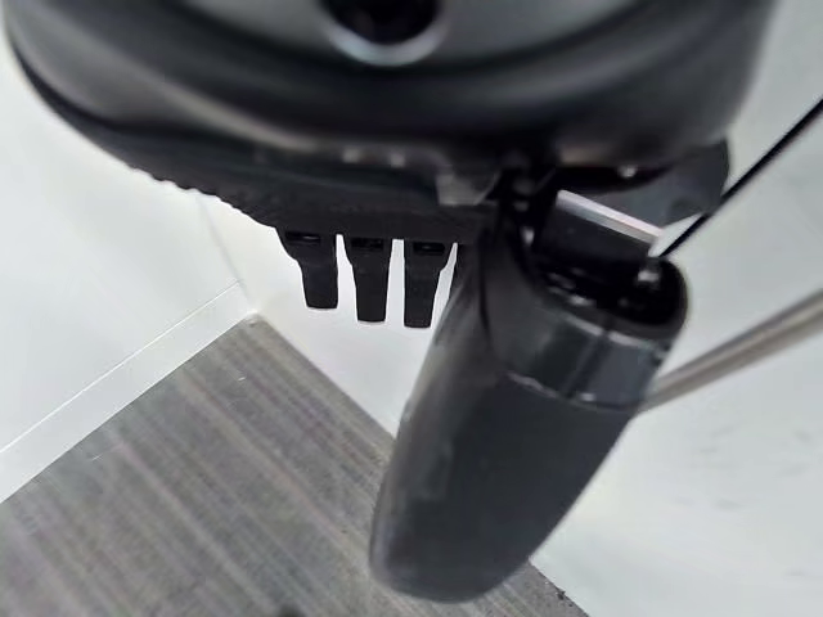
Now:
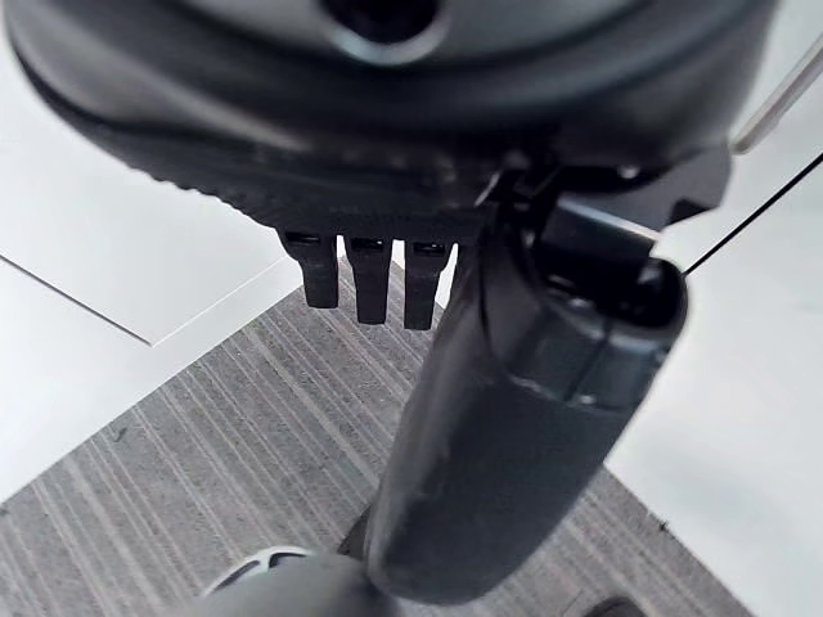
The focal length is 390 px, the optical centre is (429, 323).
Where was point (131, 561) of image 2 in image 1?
out of view
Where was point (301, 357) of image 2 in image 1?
[176, 452]
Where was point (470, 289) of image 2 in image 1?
on the gripper
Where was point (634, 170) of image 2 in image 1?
on the gripper
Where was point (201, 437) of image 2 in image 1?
[51, 562]
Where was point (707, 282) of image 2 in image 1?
hidden
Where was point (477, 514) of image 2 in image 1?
on the gripper
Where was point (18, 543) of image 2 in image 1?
out of view
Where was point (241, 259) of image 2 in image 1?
[92, 352]
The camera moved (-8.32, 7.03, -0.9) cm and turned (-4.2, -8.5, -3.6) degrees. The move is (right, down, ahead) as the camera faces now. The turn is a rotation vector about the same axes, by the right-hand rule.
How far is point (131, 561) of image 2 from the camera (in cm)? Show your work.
Same point in image 1: out of view, so can't triangulate
Depth ≈ 55.4 cm
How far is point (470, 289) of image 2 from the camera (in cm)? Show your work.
Same point in image 1: it moves with the camera, so can't triangulate
Depth ≈ 6.2 cm
